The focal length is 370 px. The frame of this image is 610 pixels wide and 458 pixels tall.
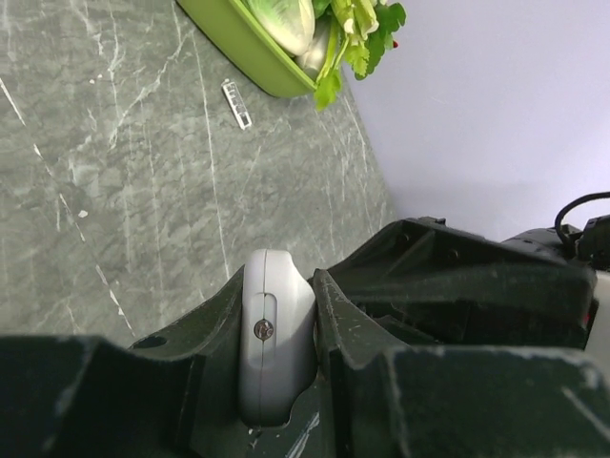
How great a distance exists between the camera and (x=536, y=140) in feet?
2.141

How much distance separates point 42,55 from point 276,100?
30.0 centimetres

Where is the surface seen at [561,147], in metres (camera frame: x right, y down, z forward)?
(0.446, -0.145, 0.638)

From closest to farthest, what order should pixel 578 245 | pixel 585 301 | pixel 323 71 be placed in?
pixel 585 301
pixel 578 245
pixel 323 71

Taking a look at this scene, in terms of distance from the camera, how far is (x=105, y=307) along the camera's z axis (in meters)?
0.296

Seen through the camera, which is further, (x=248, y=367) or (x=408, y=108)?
(x=408, y=108)

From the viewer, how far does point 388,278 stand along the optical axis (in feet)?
0.588

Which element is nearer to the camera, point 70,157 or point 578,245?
point 578,245

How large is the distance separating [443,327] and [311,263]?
319mm

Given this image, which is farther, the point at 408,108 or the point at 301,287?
the point at 408,108

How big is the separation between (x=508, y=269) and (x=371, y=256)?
67 millimetres

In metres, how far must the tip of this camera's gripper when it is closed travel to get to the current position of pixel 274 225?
0.331

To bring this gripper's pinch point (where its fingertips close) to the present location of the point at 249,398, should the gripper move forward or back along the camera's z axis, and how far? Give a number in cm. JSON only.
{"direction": "back", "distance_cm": 5.4}

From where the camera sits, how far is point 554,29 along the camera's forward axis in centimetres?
58.4

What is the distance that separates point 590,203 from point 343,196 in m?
0.442

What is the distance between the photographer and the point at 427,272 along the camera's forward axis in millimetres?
183

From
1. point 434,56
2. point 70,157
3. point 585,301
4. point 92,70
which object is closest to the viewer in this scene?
point 585,301

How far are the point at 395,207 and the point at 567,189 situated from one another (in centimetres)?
31.0

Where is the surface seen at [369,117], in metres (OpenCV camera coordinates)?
(0.137, -0.238, 0.781)

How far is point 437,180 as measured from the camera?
76.4cm

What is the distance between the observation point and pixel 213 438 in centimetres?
7.6

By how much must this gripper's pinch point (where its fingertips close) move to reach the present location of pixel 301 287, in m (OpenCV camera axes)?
(0.005, -0.002, -0.044)

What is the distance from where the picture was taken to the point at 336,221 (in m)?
0.598

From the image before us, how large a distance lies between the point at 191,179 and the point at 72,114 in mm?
119

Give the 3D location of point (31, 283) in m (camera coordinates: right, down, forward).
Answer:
(-0.192, 0.037, 0.260)

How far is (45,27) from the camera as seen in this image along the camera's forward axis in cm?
30.3

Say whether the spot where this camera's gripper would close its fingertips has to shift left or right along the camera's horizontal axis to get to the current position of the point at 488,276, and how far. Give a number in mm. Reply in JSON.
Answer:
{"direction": "right", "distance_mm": 89}
